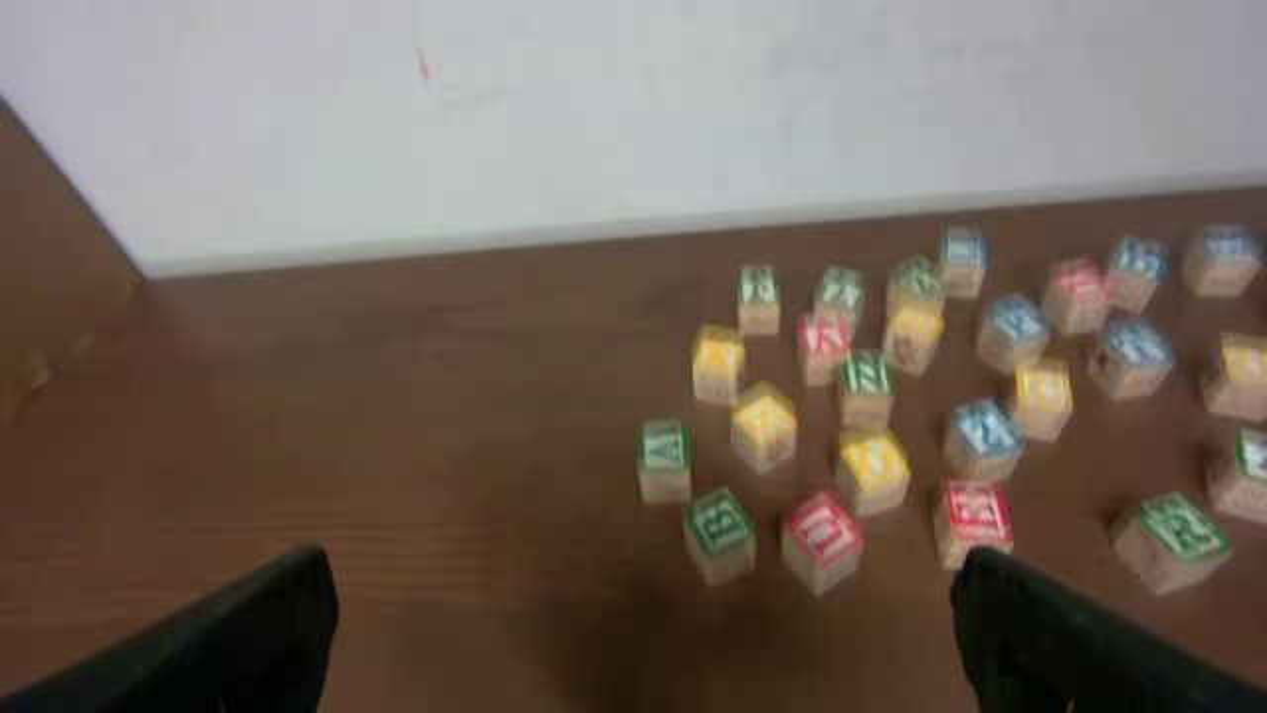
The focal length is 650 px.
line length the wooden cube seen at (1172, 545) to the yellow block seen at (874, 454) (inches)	6
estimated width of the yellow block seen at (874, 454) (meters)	0.03
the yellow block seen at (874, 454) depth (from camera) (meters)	0.36
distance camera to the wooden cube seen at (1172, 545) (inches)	12
